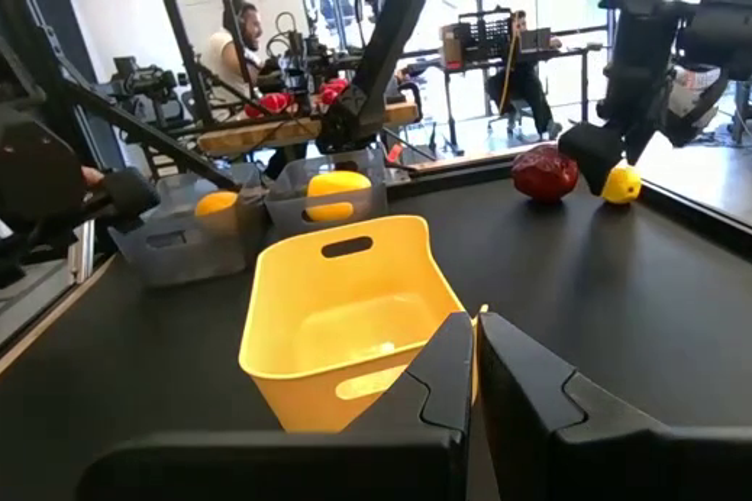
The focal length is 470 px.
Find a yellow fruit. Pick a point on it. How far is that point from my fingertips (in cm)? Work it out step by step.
Where the fingertips would meet: pixel (485, 342), depth ~ 10.9 cm
Yellow fruit: pixel (622, 186), depth ~ 56.9 cm
Ahead = object depth - fingertip depth = 56.9 - 10.9 = 46.0 cm
Right of the fingertips ~ 21.1 cm
Down from the fingertips ~ -11.1 cm
Total distance = sqrt(ahead**2 + right**2 + down**2) = sqrt(46.0**2 + 21.1**2 + (-11.1)**2) = 51.8 cm
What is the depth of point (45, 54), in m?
0.583
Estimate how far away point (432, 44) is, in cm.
335.5
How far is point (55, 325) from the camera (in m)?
0.493
